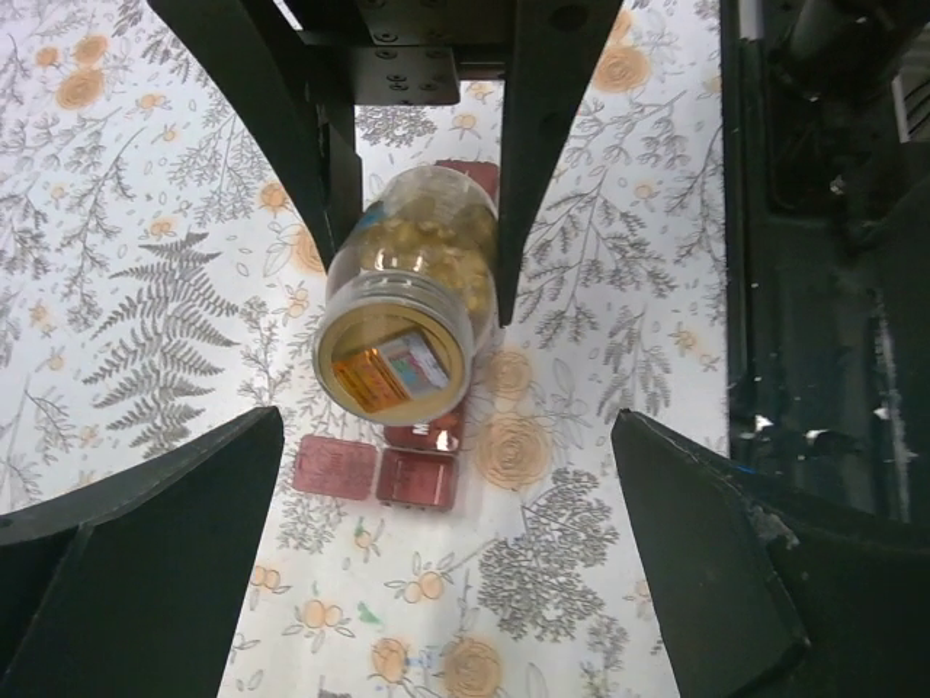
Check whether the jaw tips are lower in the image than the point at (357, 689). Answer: no
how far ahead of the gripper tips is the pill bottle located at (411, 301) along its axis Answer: 2.0 centimeters
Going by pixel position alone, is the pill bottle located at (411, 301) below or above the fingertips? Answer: above
